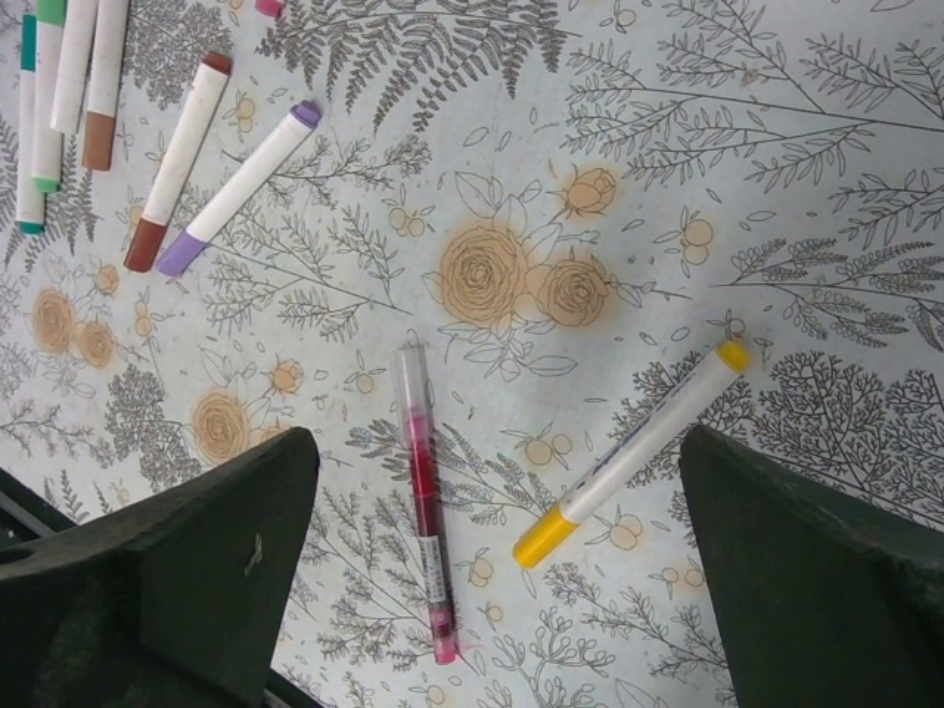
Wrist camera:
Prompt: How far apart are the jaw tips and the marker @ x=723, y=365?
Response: ~4.3 in

